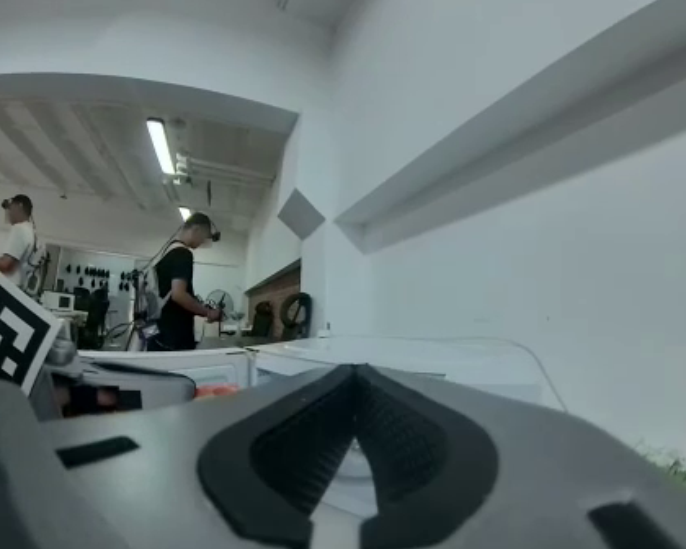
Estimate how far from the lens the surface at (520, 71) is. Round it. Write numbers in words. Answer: thirty-one centimetres
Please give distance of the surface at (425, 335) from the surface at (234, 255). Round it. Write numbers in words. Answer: six hundred twenty-five centimetres
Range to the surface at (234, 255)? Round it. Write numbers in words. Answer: six hundred sixteen centimetres
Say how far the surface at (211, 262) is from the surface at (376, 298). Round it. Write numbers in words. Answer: five hundred ninety-six centimetres
